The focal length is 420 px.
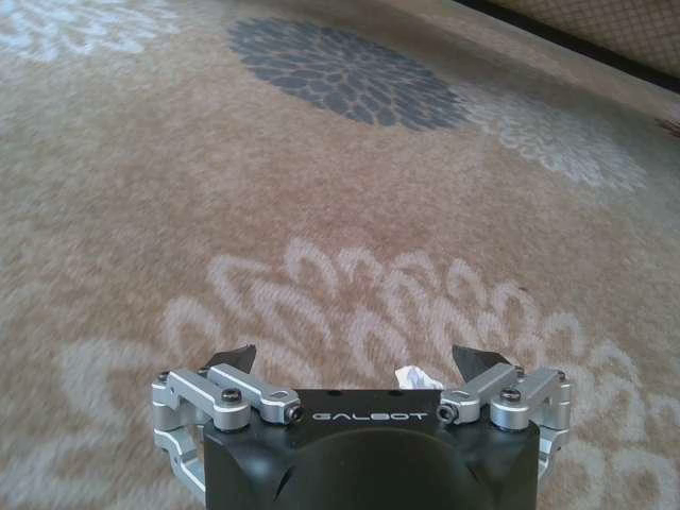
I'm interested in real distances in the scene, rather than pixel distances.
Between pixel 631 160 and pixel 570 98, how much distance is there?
267 millimetres

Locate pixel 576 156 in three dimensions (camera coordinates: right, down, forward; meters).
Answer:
(0.359, -0.149, 0.610)

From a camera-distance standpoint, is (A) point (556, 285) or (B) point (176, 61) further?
(B) point (176, 61)

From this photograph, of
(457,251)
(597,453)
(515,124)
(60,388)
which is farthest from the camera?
(515,124)

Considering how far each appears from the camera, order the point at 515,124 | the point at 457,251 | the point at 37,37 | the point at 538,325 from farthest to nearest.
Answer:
1. the point at 515,124
2. the point at 37,37
3. the point at 457,251
4. the point at 538,325

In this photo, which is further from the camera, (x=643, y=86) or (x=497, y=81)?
(x=643, y=86)

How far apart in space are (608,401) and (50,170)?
1.366 ft

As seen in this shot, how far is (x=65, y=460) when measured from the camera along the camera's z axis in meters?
0.17

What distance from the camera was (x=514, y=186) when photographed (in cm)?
47.9

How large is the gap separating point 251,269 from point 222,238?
0.03 metres

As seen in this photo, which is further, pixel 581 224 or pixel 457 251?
pixel 581 224

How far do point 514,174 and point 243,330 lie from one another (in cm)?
40.3

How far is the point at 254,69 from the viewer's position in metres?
0.51

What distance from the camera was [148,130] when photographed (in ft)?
1.17

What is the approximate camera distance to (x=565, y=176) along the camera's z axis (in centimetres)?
54.3

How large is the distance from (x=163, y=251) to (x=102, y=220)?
46 mm

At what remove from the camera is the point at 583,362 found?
11.77 inches

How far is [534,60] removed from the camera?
3.492ft

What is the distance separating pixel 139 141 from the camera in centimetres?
34.1

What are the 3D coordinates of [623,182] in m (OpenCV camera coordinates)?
(0.415, -0.108, 0.589)

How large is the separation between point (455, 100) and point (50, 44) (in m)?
0.53

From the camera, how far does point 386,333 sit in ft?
0.88

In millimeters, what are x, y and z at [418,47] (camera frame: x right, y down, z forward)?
(165, -415, 813)
